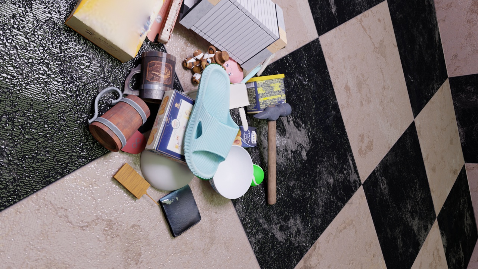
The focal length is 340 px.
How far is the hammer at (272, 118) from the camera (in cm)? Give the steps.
Edges: (286, 102), (268, 204)
Real span parallel to the image plane ≈ 31.7 cm
Span in the image = √((286 - 268)² + (204 - 102)²) = 104 px
Distance = focal length · real span / span in the image = 340 · 31.7 / 104 = 103.6 cm
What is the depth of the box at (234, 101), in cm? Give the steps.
Edges: (184, 91), (247, 129)
Real span parallel to the image plane ≈ 19.1 cm
Span in the image = √((247 - 184)² + (129 - 91)²) = 74 px
Distance = focal length · real span / span in the image = 340 · 19.1 / 74 = 87.8 cm
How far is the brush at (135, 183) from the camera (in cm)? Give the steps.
Edges: (118, 169), (157, 205)
Real span parallel to the image plane ≈ 12.3 cm
Span in the image = √((157 - 118)² + (205 - 169)²) = 53 px
Distance = focal length · real span / span in the image = 340 · 12.3 / 53 = 78.9 cm
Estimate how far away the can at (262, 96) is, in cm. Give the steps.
Edges: (247, 94), (285, 94)
Real span parallel to the image plane ≈ 11.6 cm
Span in the image = 285 - 247 = 38 px
Distance = focal length · real span / span in the image = 340 · 11.6 / 38 = 103.8 cm
